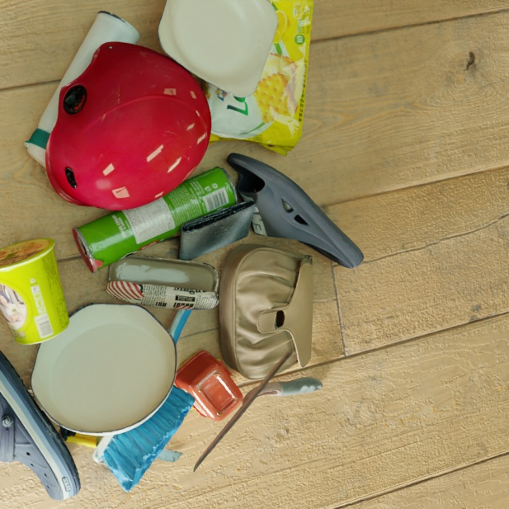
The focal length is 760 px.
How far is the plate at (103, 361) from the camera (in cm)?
105.4
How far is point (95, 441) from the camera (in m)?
1.138
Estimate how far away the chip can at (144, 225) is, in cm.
109.3
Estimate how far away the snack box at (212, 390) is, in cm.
114.1
